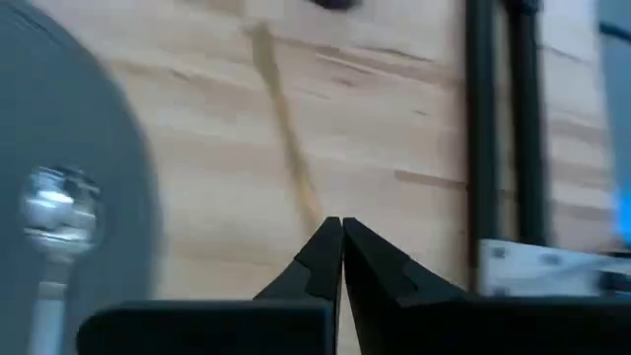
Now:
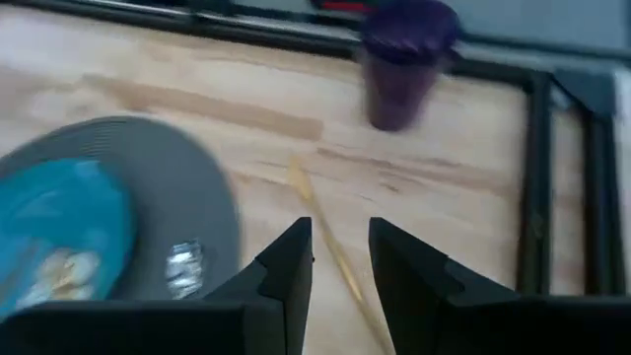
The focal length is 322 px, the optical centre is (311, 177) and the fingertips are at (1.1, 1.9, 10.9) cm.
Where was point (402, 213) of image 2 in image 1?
[359, 111]
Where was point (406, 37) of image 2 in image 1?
out of view
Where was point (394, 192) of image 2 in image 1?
[348, 86]
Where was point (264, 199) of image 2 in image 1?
[180, 100]
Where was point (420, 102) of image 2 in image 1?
out of view
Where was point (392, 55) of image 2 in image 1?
out of view
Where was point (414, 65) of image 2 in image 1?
out of view
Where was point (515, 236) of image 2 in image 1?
[465, 129]
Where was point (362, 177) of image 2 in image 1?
[309, 68]
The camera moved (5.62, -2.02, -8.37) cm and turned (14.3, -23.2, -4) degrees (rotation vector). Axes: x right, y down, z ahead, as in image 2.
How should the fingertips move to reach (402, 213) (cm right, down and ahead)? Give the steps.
Match in image 1: (359, 111)
Lens distortion: small
Without the rotation = (359, 111) rotated by (-14.3, 23.2, 4) degrees = (510, 198)
Disparity in x = 510 - 402 = 108 px
Pixels from centre = 510 - 311 = 199 px
Depth = (focal length * move right - pixels from centre * move ahead) / disparity = (322 * 5.62 - 199 * (-8.37)) / 108 = (1809.64 - (-1665.63)) / 108 = 3475.27 / 108 = 32.2 cm
Right of the camera = (x - centre x) * depth / focal length = (402 - 311) * 32.2 / 322 = 9.1 cm
Down from the camera = (y - centre y) * depth / focal length = (213 - 177) * 32.2 / 322 = 3.6 cm
Offset = (right, down, depth) - fingertips = (9.1, 3.6, 32.2) - (1.1, 1.9, 10.9) = (8.0, 1.7, 21.3) cm
Is that point where the fingertips would close? no
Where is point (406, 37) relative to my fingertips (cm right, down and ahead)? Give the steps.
Match in image 1: out of view, so can't triangulate
Estimated depth ≈ 25.7 cm
Right of the camera ≈ 7.7 cm
Down from the camera ≈ -11.3 cm
Offset = (right, down, depth) - fingertips = (7.7, -11.3, 25.7) - (1.1, 1.9, 10.9) = (6.6, -13.2, 14.8) cm
Is that point where the fingertips would close? no
